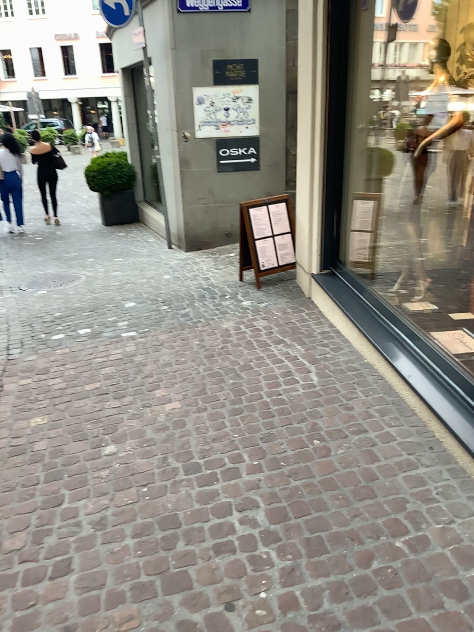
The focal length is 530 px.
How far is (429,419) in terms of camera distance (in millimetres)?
2684

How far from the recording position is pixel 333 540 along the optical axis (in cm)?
201

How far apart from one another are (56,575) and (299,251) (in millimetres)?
3482

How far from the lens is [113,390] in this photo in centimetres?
342

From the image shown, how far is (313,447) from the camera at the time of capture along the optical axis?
2.62m

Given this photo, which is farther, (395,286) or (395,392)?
(395,286)

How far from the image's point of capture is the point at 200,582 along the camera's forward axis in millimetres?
1883

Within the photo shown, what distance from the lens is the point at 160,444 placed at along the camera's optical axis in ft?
9.03

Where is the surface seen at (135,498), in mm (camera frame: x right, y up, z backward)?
(-447, -846, -2342)

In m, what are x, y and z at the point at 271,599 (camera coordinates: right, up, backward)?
(0.12, -0.99, -1.79)

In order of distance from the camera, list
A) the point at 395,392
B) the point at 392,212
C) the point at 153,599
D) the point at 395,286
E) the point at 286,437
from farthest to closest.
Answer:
the point at 392,212 → the point at 395,286 → the point at 395,392 → the point at 286,437 → the point at 153,599

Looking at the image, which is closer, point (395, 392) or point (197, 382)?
point (395, 392)

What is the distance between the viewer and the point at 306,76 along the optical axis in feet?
13.6

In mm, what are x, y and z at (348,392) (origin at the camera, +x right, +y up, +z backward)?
(663, -494, -3104)

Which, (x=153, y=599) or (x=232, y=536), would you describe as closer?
(x=153, y=599)

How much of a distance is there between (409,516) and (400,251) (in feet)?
9.23

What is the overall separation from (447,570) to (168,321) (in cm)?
319

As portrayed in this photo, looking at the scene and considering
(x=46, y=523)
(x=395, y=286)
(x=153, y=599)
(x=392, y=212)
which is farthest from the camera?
(x=392, y=212)

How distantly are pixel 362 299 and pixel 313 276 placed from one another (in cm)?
90

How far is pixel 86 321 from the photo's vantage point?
4719mm

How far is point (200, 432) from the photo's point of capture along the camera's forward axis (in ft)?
9.31

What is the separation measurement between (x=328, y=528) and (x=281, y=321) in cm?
243

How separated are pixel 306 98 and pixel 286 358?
2.13 m
